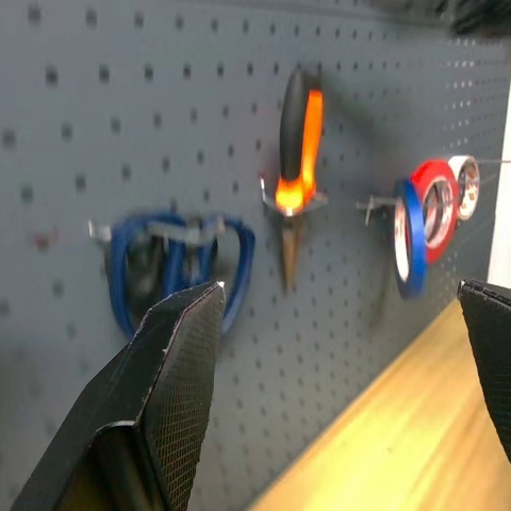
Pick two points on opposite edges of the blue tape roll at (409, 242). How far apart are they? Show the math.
Real size ≈ 11.7 cm
Opposite edges: (409, 180), (409, 297)
Size in the image = 297 − 180 = 117 px
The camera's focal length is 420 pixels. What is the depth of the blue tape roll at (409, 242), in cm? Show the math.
Distance from the camera = focal length × real size ÷ size in the image = 420 × 11.7 ÷ 117 = 42.0 cm
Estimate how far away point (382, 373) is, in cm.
51.4
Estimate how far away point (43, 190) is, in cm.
19.7
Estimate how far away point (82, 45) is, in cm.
19.6
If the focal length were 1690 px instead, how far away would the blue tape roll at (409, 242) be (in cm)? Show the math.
Distance from the camera = focal length × real size ÷ size in the image = 1690 × 11.7 ÷ 117 = 169.0 cm
